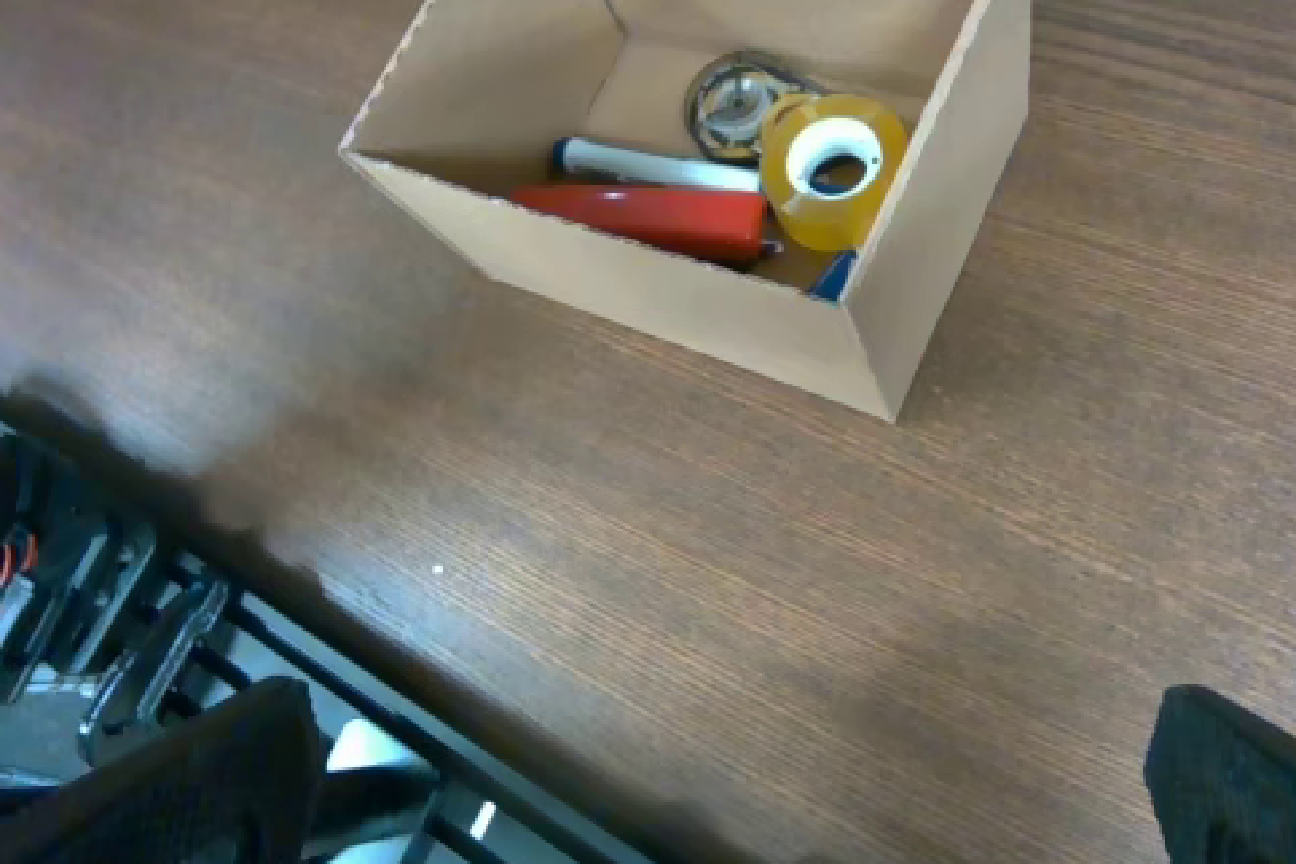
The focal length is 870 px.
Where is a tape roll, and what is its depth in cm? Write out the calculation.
Location: (833, 135)
Edges: (834, 95), (834, 250)
Size in pixels = 250 - 95 = 155 px
Real size ≈ 5.8 cm
Depth = focal length * real size / size in pixels = 870 * 5.8 / 155 = 32.6 cm
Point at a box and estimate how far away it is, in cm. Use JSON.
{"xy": [580, 12], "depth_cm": 36.8}
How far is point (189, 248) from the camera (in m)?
0.450
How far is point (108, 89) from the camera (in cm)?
51.4
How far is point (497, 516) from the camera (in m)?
0.349
